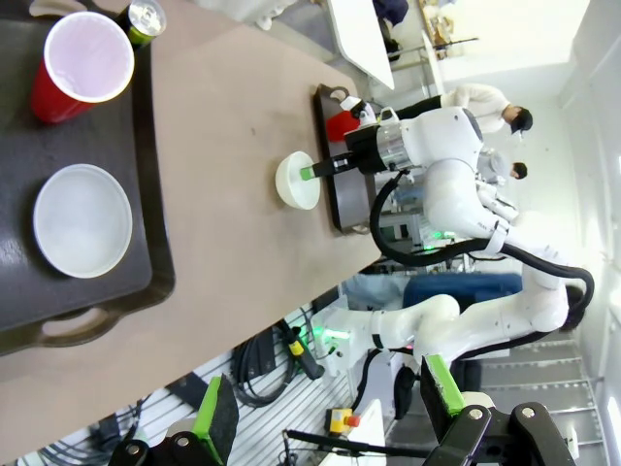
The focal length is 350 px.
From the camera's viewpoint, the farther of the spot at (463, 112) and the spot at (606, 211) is the spot at (606, 211).
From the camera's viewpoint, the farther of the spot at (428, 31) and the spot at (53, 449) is the spot at (428, 31).
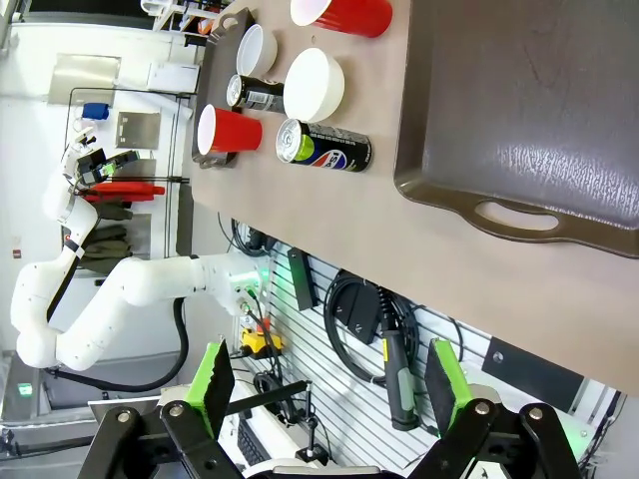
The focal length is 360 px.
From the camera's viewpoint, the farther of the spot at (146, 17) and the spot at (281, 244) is the spot at (146, 17).
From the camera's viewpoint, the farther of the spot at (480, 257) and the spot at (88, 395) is the spot at (88, 395).
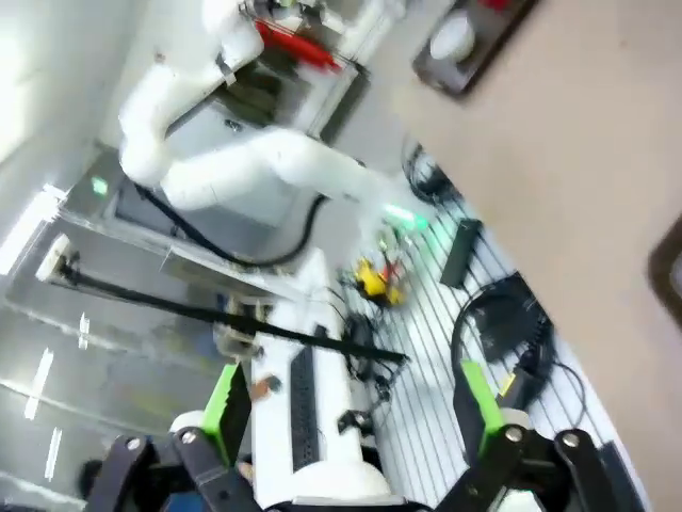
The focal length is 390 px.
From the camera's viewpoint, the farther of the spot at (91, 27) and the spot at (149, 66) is the spot at (149, 66).
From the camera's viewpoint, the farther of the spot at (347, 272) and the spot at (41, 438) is the spot at (41, 438).
